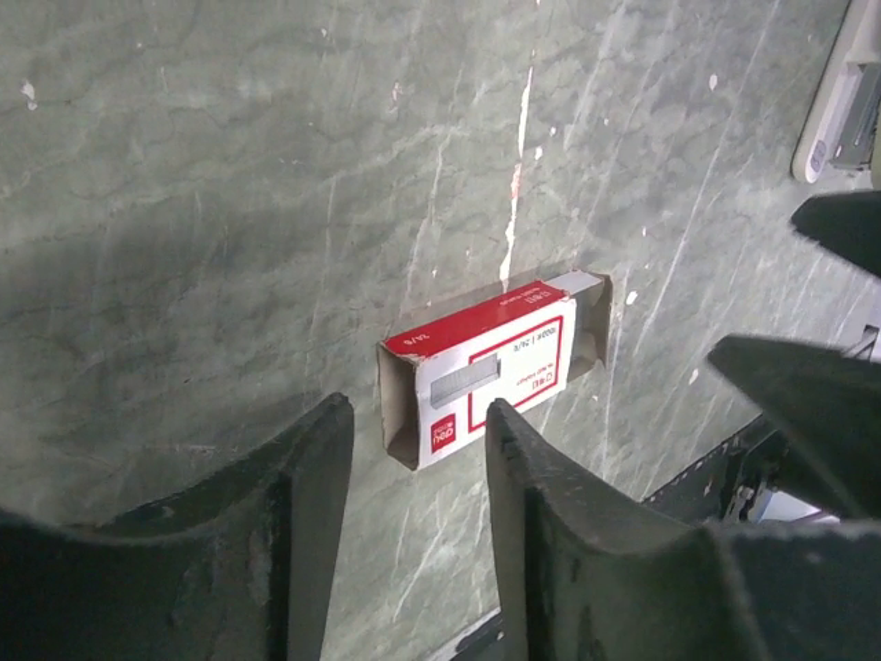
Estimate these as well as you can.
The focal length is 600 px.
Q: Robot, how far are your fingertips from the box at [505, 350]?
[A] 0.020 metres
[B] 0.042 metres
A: B
